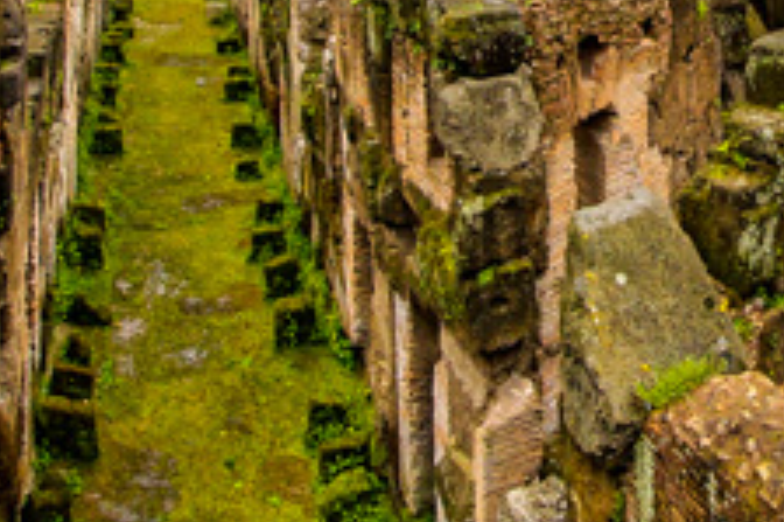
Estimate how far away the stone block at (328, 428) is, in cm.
983.6
